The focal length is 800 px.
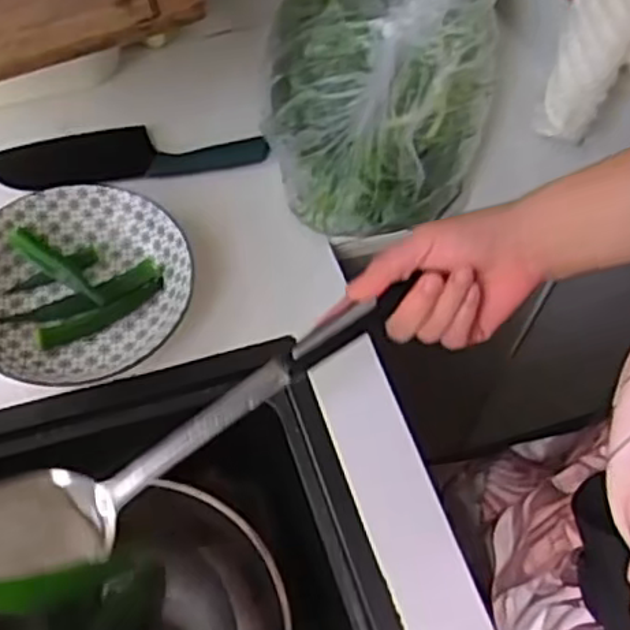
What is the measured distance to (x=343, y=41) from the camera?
0.807 metres

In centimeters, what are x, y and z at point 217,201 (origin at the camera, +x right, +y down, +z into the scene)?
(-9.9, -11.4, 80.9)

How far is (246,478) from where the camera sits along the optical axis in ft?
2.559

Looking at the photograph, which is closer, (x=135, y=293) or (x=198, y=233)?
(x=135, y=293)

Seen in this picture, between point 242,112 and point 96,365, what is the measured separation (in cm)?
33.4

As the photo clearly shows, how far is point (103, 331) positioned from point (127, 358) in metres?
0.036

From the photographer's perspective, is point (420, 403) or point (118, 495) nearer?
point (118, 495)

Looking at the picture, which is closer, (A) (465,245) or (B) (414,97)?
(A) (465,245)

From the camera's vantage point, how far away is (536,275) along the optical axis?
545mm

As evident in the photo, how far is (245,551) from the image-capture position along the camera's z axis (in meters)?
0.732

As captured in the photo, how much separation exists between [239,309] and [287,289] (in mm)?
55

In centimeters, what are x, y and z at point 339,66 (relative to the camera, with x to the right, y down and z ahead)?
(2.3, -24.5, 80.6)

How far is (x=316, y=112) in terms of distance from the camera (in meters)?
0.781

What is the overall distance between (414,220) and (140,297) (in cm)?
25.5

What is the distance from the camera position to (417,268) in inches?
21.41

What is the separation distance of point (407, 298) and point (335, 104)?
308 millimetres

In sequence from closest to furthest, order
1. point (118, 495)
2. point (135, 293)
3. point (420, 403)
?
point (118, 495) < point (135, 293) < point (420, 403)

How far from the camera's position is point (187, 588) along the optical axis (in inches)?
29.28

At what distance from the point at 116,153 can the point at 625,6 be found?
47.6 cm

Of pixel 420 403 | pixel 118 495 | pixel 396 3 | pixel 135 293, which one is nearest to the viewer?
pixel 118 495

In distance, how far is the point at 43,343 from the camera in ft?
2.163

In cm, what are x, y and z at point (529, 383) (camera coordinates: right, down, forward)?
(38.3, 12.4, 146.1)

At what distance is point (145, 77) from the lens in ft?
2.919
